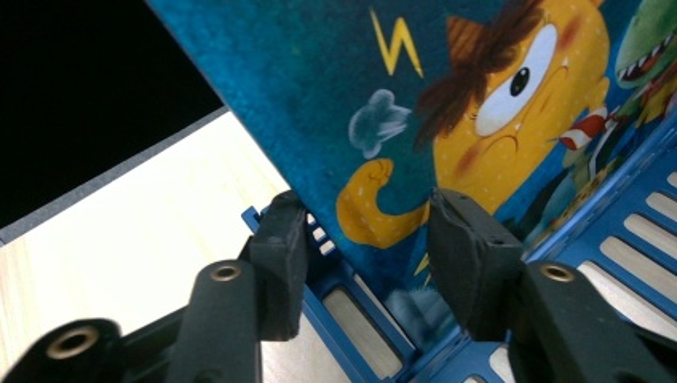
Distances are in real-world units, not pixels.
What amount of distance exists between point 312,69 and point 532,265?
67 millimetres

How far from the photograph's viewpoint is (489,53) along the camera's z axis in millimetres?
112

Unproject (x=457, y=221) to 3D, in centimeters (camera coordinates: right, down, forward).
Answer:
(2.9, 0.7, 8.4)

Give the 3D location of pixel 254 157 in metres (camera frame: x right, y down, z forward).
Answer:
(-0.070, -0.029, 0.294)

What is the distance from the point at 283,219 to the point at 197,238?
196 mm

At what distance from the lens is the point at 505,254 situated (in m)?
0.071

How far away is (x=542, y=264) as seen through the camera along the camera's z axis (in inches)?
2.77

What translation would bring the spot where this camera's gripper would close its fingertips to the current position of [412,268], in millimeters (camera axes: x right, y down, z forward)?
(21, 25, 27)

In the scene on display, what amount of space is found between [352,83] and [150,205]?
0.812 feet

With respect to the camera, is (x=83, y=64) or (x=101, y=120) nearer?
(x=83, y=64)

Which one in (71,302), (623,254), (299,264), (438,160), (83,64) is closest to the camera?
(299,264)

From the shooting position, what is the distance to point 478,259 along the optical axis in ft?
0.241

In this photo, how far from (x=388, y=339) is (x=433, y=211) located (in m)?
0.121

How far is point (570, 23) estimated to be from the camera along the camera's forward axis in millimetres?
127

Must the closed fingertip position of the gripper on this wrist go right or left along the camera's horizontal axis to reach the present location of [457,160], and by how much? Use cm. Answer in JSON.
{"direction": "right", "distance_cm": 3.1}

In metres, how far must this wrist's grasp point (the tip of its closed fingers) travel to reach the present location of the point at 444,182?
0.029

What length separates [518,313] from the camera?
2.75 inches

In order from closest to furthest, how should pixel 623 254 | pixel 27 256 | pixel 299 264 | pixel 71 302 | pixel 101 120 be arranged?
pixel 299 264
pixel 623 254
pixel 71 302
pixel 27 256
pixel 101 120

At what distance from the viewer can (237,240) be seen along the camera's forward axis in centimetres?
24.8

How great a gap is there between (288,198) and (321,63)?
0.037m

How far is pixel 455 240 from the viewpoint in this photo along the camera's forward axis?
8.3 cm

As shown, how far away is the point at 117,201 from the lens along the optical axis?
0.291 metres

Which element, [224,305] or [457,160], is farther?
[457,160]

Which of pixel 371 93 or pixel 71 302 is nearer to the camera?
pixel 371 93

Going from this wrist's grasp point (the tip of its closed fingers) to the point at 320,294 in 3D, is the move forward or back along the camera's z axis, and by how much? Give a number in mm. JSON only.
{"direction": "forward", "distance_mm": 97}

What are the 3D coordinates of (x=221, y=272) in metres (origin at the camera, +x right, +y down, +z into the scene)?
(-0.023, 0.016, 0.069)

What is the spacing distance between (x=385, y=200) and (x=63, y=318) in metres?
0.248
